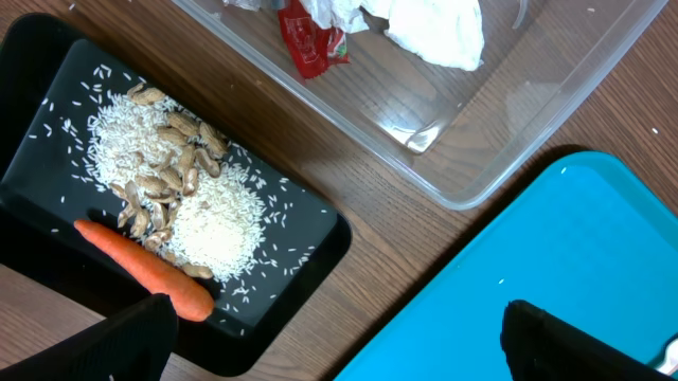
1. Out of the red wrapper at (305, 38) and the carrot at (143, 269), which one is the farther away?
the carrot
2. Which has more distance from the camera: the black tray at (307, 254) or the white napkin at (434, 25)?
the black tray
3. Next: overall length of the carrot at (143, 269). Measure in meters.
0.126 meters
